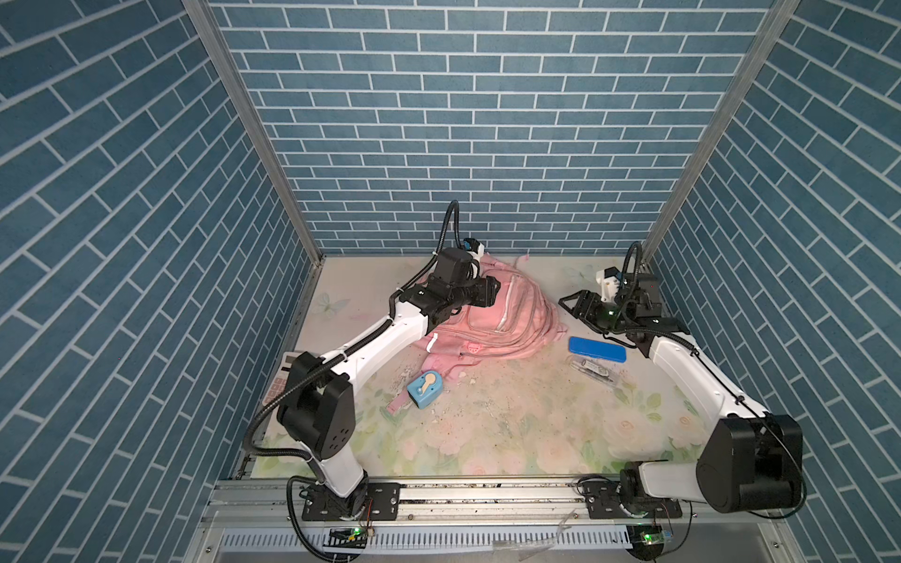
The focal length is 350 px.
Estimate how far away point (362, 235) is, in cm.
120.9
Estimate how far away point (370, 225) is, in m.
1.165
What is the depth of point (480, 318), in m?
0.968
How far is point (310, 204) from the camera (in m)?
1.111
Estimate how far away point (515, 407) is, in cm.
89.4
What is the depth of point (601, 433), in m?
0.852
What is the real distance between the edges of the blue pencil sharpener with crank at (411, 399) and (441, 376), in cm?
8.8
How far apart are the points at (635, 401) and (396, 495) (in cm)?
63.4
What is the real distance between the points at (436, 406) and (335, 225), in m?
0.693
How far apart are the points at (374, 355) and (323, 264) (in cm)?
82.9
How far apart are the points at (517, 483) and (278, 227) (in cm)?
95.6
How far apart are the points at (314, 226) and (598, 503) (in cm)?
113.5
